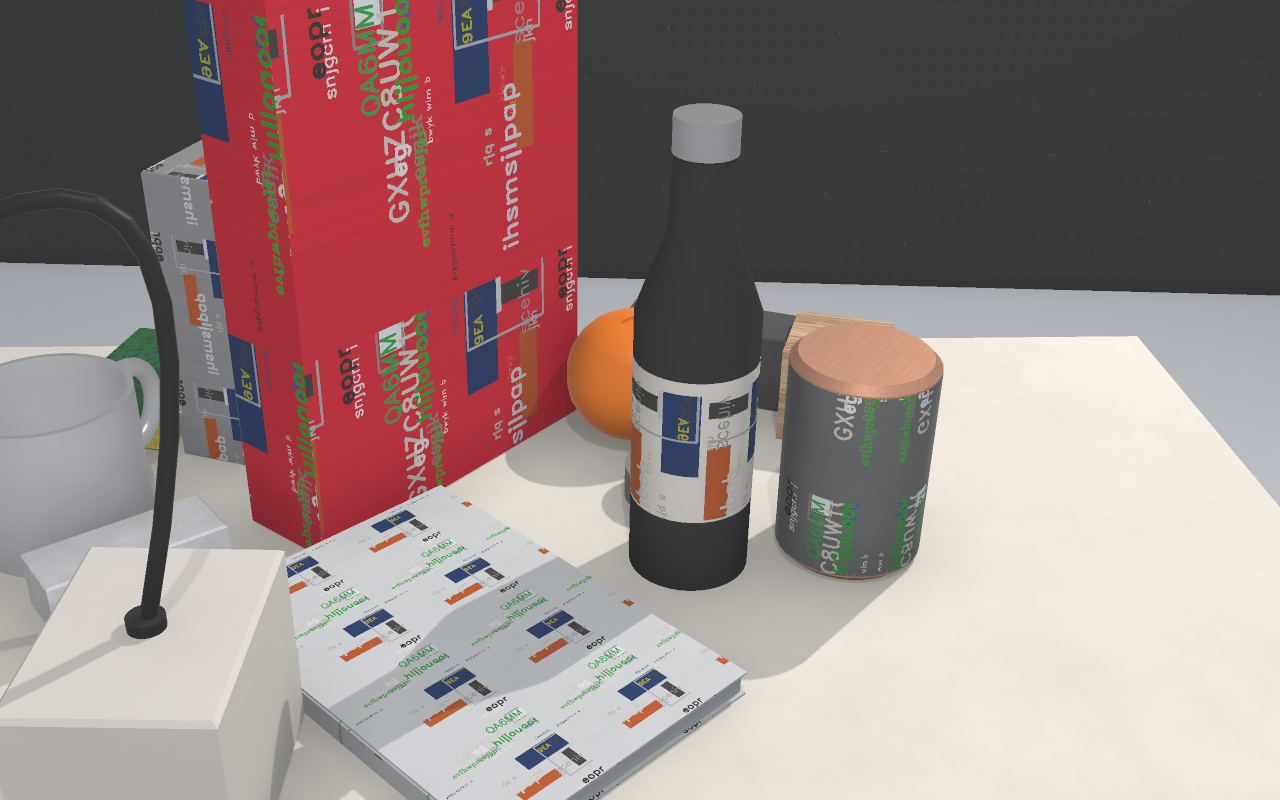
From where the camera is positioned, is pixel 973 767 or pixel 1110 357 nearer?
pixel 973 767

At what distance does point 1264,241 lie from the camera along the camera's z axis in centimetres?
321.7

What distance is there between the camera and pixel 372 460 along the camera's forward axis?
0.716m

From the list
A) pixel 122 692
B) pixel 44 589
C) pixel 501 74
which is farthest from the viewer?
pixel 501 74

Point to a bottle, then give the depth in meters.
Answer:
[696, 370], 0.635 meters

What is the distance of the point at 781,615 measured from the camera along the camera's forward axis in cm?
67.8

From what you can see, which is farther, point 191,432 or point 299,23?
point 191,432

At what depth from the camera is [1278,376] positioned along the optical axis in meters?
2.923

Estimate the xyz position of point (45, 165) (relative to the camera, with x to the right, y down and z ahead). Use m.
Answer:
(-1.335, -0.526, 3.177)

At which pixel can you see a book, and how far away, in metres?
[488,660], 0.625 metres

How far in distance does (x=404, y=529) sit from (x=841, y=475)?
0.220 meters

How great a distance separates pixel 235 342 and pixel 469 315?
122 mm

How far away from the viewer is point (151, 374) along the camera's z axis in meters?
0.760

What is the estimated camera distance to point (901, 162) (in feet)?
10.305

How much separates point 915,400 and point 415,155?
0.263 m

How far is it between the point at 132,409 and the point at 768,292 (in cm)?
260.8

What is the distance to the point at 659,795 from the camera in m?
0.573

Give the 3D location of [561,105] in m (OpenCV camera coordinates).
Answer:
(-0.042, -0.156, 0.749)

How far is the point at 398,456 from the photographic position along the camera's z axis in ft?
2.400
